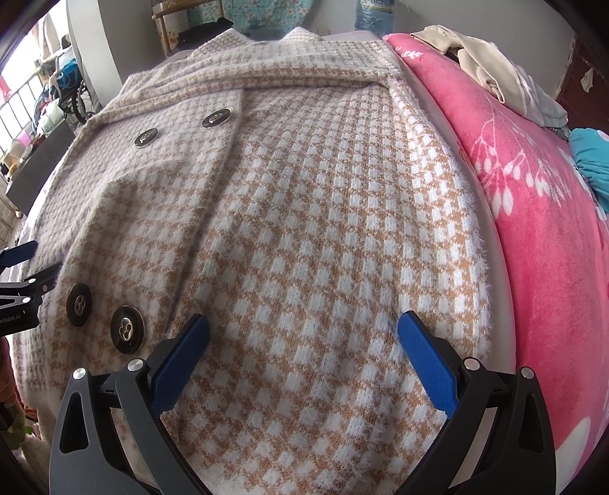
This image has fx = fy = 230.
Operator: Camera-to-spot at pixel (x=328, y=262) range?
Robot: about 11.8 cm
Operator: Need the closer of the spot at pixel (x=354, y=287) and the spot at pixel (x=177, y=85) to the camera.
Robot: the spot at pixel (x=354, y=287)
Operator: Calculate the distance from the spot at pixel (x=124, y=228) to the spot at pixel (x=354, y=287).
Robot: about 14.8 cm
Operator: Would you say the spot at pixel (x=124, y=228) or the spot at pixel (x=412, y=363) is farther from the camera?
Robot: the spot at pixel (x=124, y=228)
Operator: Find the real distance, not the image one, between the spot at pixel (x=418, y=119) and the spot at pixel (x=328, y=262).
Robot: about 14.4 cm
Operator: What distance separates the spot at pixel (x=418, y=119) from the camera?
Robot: about 15.2 cm
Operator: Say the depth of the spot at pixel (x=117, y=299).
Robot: about 10.4 cm
